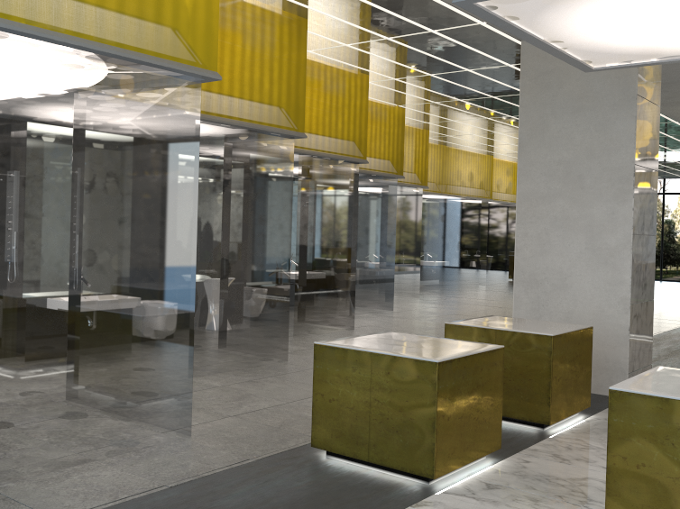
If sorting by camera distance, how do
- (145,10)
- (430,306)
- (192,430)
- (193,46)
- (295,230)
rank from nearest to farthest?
(145,10) < (193,46) < (192,430) < (295,230) < (430,306)

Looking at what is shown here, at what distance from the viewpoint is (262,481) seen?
23.0 feet

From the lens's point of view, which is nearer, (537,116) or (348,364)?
(348,364)

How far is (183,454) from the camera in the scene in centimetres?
756

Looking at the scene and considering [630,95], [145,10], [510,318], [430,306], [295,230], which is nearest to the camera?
[145,10]

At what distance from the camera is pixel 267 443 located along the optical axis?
27.1 ft

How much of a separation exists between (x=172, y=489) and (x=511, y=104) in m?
18.4

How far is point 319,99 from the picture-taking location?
54.7 ft

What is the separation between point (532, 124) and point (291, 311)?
1036 centimetres

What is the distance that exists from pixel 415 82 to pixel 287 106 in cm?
707

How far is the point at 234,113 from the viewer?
11.8m

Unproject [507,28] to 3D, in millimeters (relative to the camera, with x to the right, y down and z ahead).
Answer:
(1440, -2021, 7366)

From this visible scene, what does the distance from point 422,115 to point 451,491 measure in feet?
61.4

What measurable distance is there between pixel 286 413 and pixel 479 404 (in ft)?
8.56

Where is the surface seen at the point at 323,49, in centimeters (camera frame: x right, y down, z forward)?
(-34, -411, 1572)

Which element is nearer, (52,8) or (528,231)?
(52,8)

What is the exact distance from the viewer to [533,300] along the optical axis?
43.0 ft

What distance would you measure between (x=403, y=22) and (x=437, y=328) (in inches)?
329

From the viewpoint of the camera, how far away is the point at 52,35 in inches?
245

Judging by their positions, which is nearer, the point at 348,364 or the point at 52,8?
the point at 52,8

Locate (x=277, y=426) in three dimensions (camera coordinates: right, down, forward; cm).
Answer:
(-74, 198, 901)

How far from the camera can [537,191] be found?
42.8 ft

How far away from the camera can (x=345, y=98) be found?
1755 centimetres
